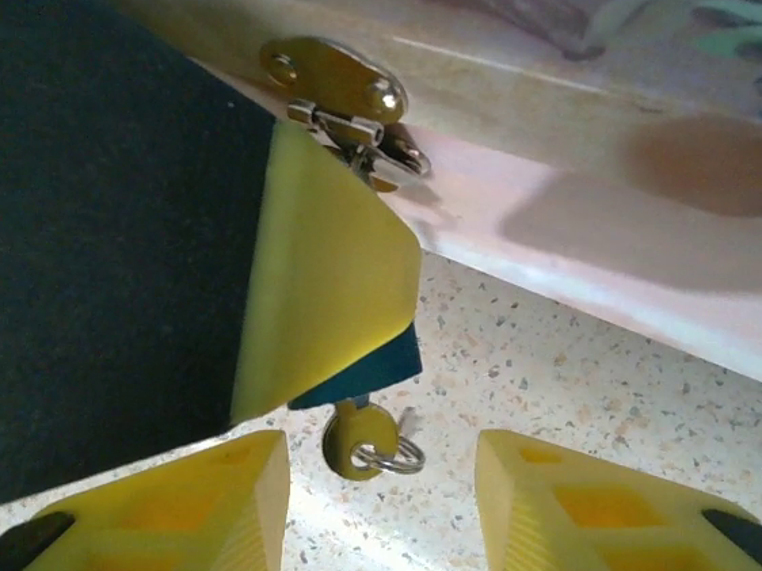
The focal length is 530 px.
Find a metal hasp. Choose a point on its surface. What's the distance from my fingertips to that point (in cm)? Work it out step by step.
Where the fingertips would meet: at (381, 456), depth ≈ 9.3 cm
Metal hasp: at (346, 98), depth ≈ 8.0 cm
Ahead = object depth - fingertip depth = 8.0 - 9.3 = -1.3 cm
Right of the fingertips ≈ -0.5 cm
Down from the fingertips ≈ -5.9 cm
Distance = √(ahead² + right² + down²) = √((-1.3)² + (-0.5)² + (-5.9)²) = 6.1 cm
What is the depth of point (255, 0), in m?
0.07
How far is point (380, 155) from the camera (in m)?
0.09
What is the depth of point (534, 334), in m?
0.17
